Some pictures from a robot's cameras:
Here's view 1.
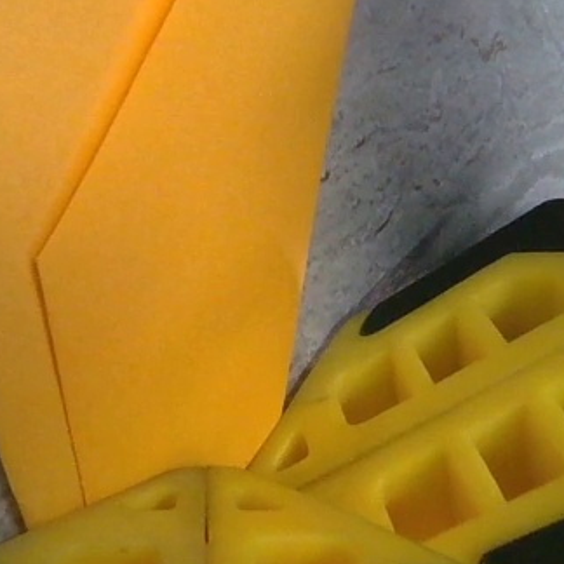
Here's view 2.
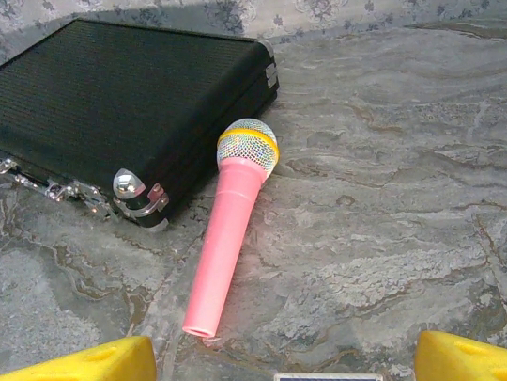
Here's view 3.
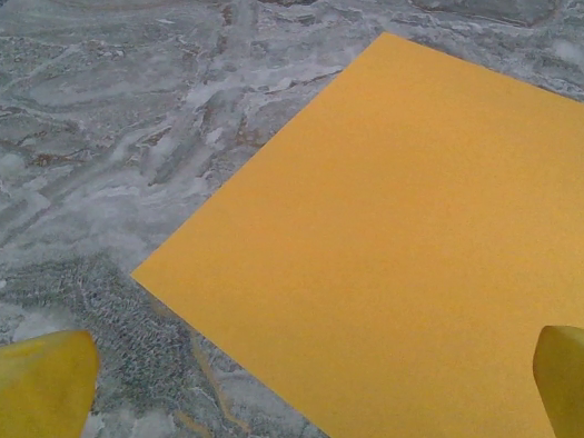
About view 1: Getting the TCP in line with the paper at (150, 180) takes 6 millimetres to the left and 45 millimetres up.
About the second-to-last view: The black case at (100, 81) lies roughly 343 millimetres from the fingertips.
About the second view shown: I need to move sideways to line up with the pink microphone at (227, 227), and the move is 38 millimetres to the left.
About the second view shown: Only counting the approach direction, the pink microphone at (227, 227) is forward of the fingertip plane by 163 millimetres.
